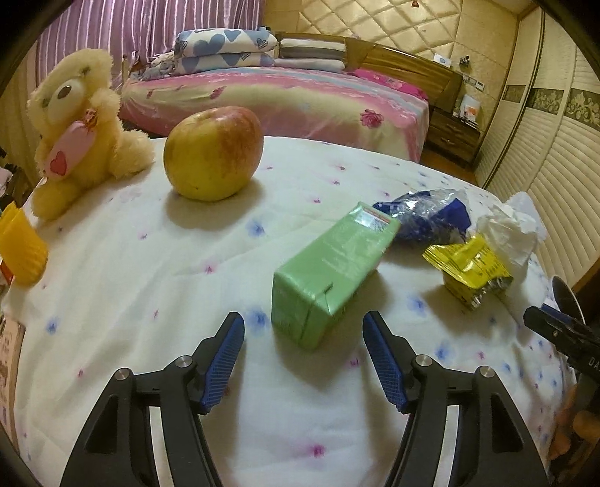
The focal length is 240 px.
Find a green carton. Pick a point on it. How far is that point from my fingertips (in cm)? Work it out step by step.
Where the fingertips would meet: at (303, 318), depth ~ 13.1 cm
Green carton: at (315, 284), depth ~ 10.8 cm
Forward = object depth - fingertip depth = 10.8 - 13.1 = -2.3 cm
Right of the fingertips ~ 0.6 cm
Down from the fingertips ~ -2.2 cm
Straight-line distance = sqrt(forward**2 + right**2 + down**2) = sqrt((-2.3)**2 + 0.6**2 + (-2.2)**2) = 3.2 cm
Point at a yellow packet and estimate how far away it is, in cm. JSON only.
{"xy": [473, 271], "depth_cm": 14.5}
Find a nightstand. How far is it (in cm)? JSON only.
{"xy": [453, 136], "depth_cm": 163.6}
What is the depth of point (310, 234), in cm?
20.4
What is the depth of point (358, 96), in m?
0.622
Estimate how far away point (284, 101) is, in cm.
61.2
